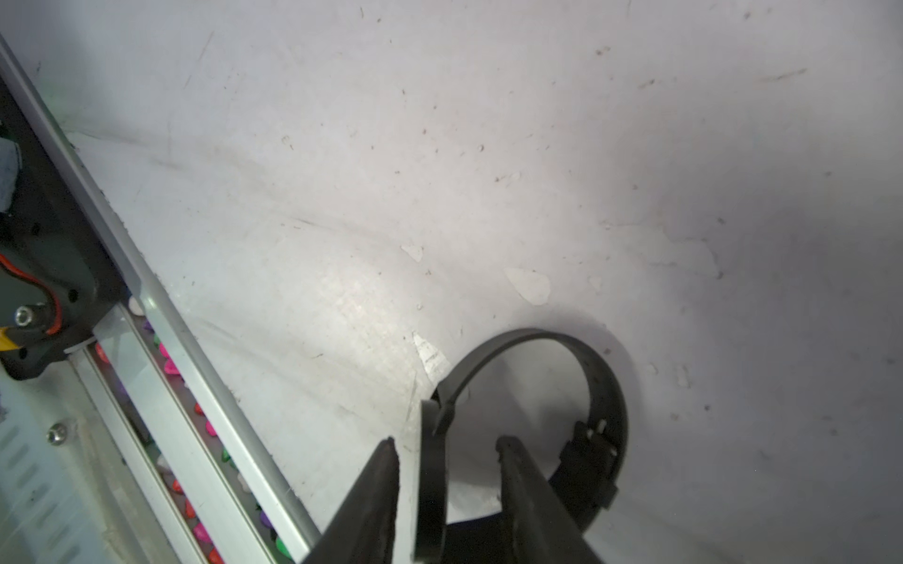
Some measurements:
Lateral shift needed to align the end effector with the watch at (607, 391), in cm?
Right by 5.4 cm
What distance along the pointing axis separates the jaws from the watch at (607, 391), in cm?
About 1.7 cm
